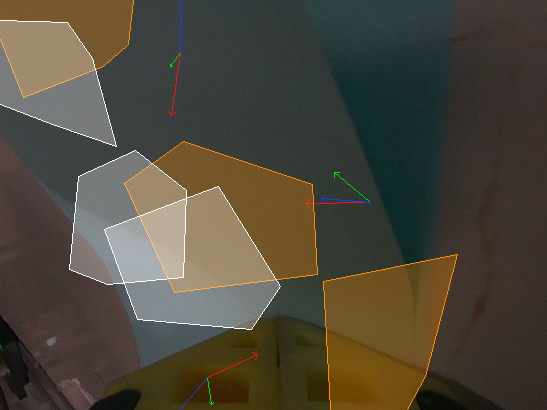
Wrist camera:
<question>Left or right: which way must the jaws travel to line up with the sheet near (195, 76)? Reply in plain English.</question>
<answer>The lateral correction needed for the sheet near (195, 76) is to the left.</answer>
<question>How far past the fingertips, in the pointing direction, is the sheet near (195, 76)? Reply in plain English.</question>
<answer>The axial distance from the jaws to the sheet near (195, 76) is 1.3 cm.</answer>
